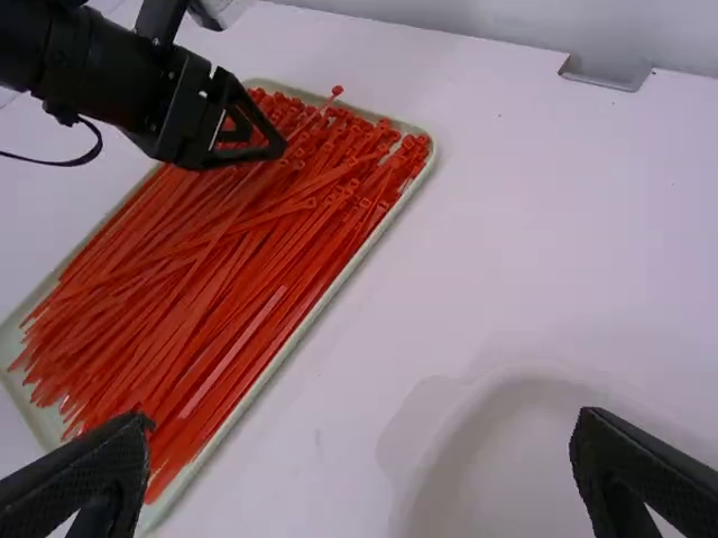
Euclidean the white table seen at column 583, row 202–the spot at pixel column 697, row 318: 10.2 centimetres
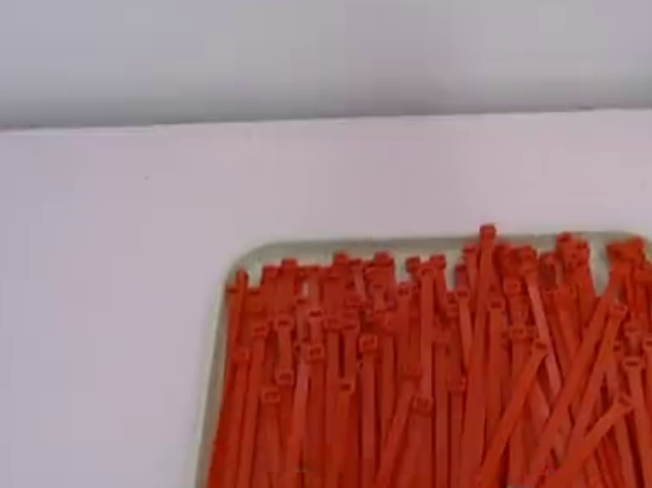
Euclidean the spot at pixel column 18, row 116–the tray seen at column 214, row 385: 30.2 centimetres
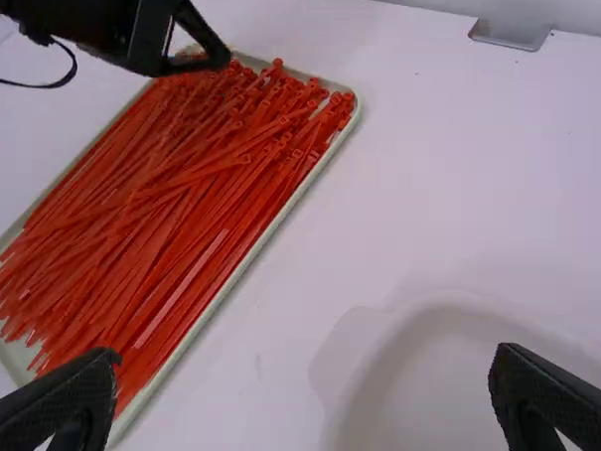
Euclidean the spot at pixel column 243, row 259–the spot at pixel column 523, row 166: 22.6 centimetres
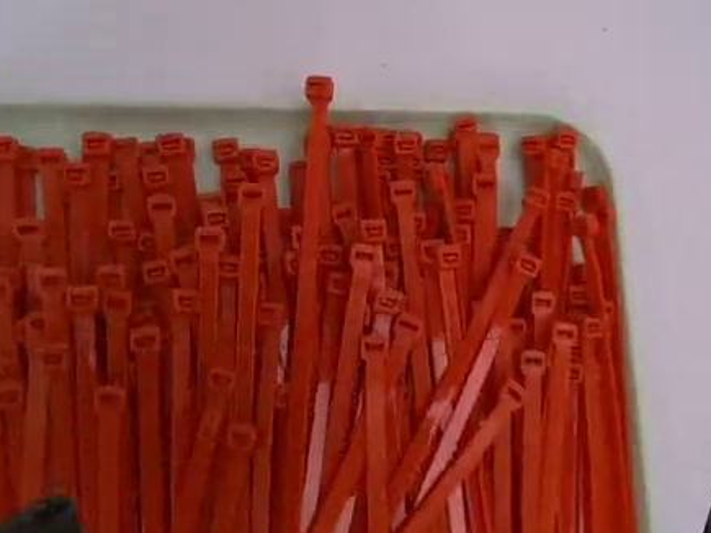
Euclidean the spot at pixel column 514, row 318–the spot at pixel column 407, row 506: 7.8 centimetres
